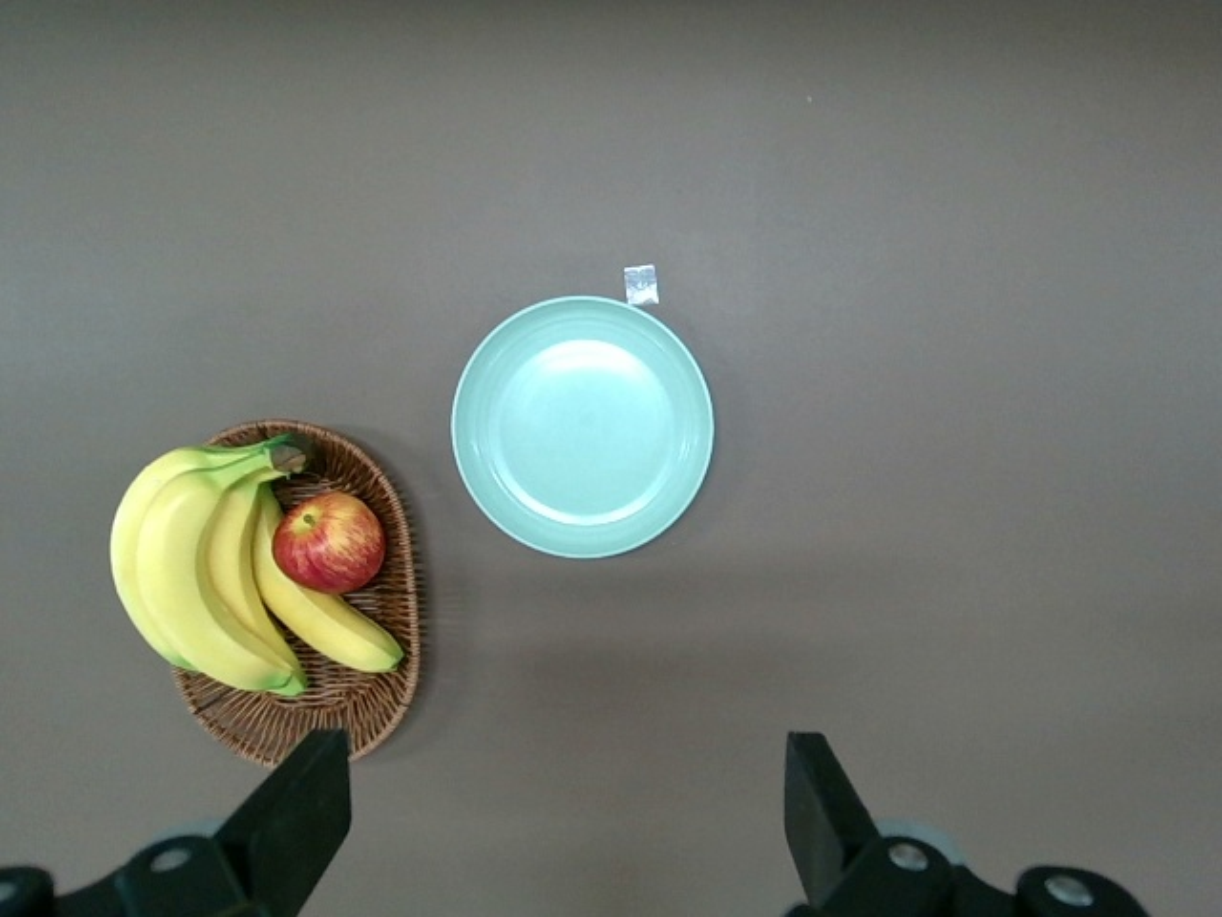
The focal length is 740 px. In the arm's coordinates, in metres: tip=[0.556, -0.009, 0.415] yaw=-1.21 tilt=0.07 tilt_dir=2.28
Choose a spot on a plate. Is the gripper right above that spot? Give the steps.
Plate: at (583, 405)
Spot straight below the gripper: (639, 487)
Gap right in the picture ≈ -0.042 m
Gap up in the picture ≈ 0.063 m
Picture right, in the arm's axes = (cos(yaw), sin(yaw)) = (cos(-1.21), sin(-1.21)) = (0.353, -0.936)
Picture up, in the arm's axes = (-sin(yaw), cos(yaw)) = (0.936, 0.353)
Move = gap right × picture right + gap up × picture up = -0.042 × (0.353, -0.936) + 0.063 × (0.936, 0.353) = (0.044, 0.062) m
Target = tip + move = (0.556, -0.009) + (0.044, 0.062) = (0.600, 0.053) m
Length of the move = √(0.044² + 0.062²) = 0.076 m
Lined up (within 0.02 m)? 0.076 ≥ 0.02, so no
